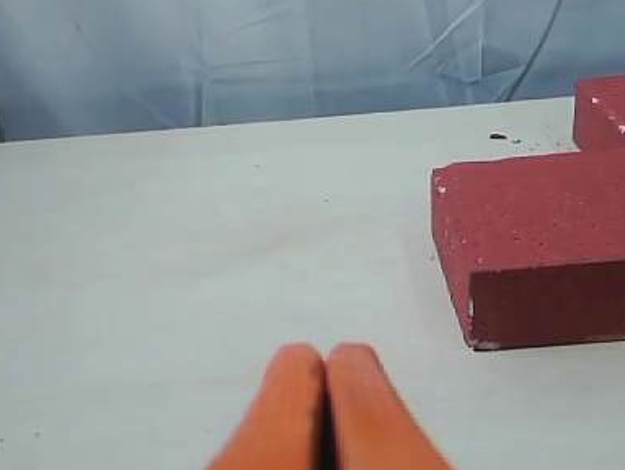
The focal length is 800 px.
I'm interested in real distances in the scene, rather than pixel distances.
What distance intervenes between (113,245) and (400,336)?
21.4cm

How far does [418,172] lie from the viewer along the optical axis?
0.60 m

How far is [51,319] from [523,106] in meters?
0.42

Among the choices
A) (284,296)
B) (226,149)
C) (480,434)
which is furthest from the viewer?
(226,149)

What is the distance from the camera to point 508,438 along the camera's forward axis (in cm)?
36.7

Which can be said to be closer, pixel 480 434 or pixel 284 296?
pixel 480 434

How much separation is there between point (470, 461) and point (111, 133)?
20.04 inches

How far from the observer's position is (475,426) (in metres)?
0.37

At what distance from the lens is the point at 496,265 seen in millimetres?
396

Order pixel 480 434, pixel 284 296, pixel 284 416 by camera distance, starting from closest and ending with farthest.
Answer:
pixel 284 416
pixel 480 434
pixel 284 296

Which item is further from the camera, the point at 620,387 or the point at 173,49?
the point at 173,49

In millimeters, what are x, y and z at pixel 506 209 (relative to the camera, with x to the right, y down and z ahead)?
(107, -14, 441)

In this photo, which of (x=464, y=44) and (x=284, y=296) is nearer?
(x=284, y=296)

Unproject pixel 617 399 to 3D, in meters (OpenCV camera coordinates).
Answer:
(0.143, 0.076, 0.383)

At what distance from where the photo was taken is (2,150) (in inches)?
27.16

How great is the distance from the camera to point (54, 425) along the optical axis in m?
0.40

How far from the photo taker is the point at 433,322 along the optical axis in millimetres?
442

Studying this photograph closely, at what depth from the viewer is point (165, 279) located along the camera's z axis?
49.7 cm

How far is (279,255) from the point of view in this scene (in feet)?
1.68

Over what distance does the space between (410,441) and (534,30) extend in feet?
2.23

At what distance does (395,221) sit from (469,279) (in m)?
0.14

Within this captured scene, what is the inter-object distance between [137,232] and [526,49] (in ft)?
1.28

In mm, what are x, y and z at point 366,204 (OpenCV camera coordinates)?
(38, -21, 561)
